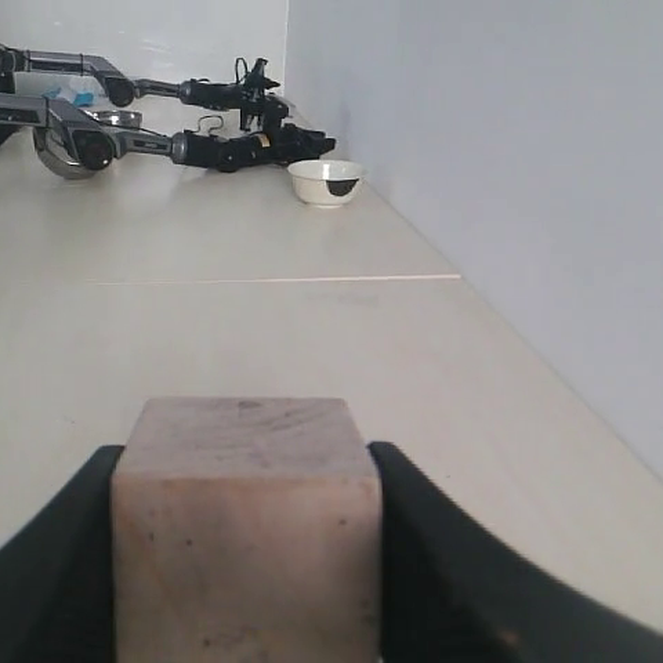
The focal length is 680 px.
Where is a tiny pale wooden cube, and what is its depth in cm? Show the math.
Location: (247, 500)
Opposite edges: (113, 531), (380, 531)
Span in the image = 380 - 113 = 267 px
Real span: about 3.8 cm
Distance from the camera = focal length * real span / span in the image = 680 * 3.8 / 267 = 9.7 cm
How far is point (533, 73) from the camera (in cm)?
64.1
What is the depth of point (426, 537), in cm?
8.3
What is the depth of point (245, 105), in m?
1.504
